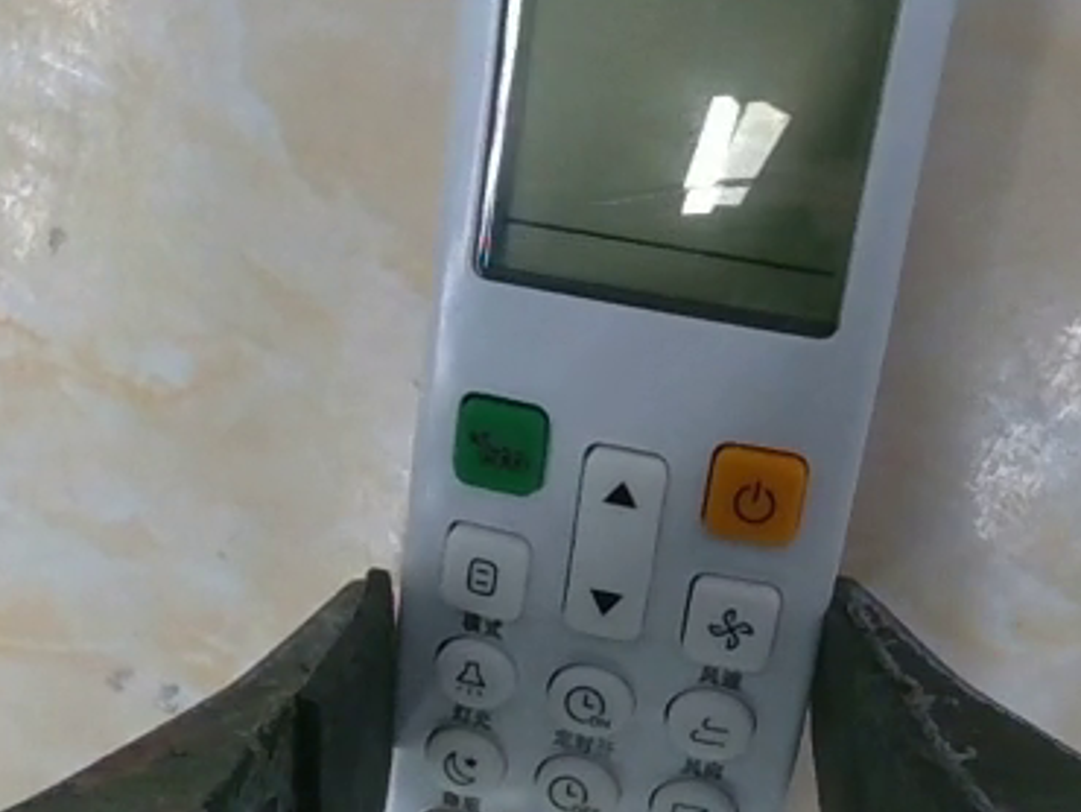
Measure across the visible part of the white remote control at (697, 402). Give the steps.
Real size ≈ 4.4 cm
Endpoints: (433, 350), (863, 436)
Size in pixels = sqrt((863 - 433)^2 + (436 - 350)^2) = 439 px
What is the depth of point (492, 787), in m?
0.14
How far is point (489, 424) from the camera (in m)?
0.13
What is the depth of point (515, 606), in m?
0.13
